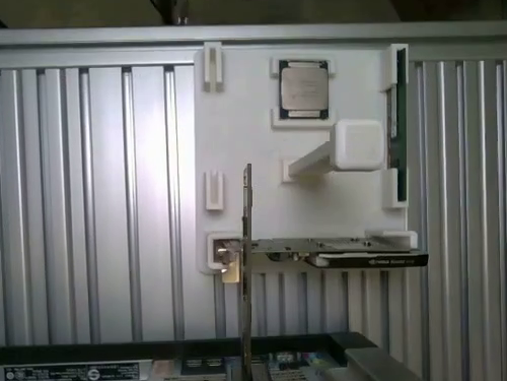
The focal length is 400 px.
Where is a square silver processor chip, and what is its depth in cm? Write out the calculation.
Position in the image: (303, 79)
Endpoints: (304, 62), (304, 117)
Size in pixels = 117 - 62 = 55 px
Real size ≈ 4.9 cm
Depth = focal length * real size / size in pixels = 400 * 4.9 / 55 = 35.6 cm
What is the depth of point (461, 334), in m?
0.39
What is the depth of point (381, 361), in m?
0.29
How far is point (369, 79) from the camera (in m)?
0.37
